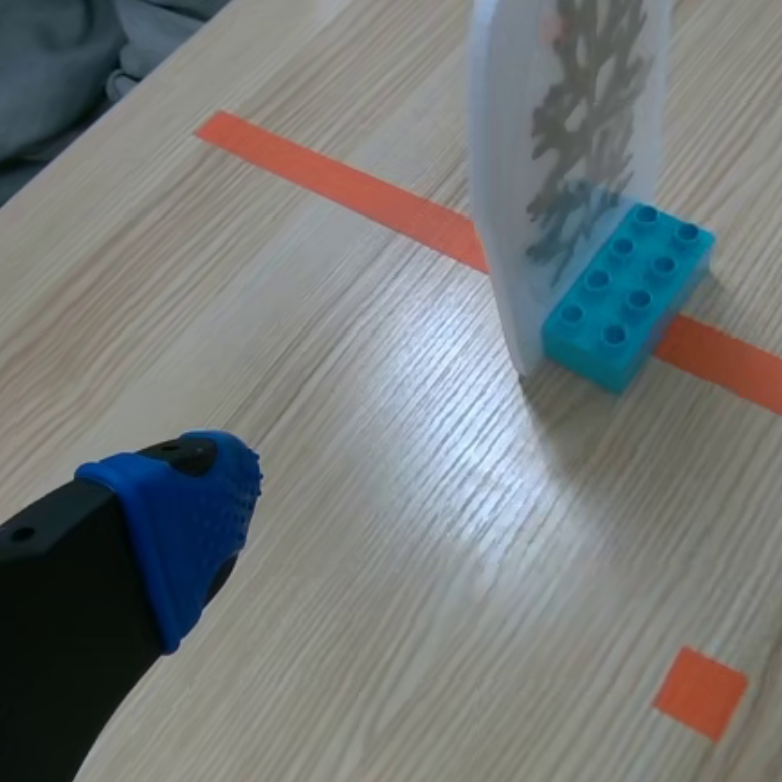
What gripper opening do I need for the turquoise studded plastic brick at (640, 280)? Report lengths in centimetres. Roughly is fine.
Roughly 3cm

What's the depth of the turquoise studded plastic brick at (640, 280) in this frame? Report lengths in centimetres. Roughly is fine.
Roughly 24cm

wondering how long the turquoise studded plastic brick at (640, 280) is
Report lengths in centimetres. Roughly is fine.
Roughly 7cm

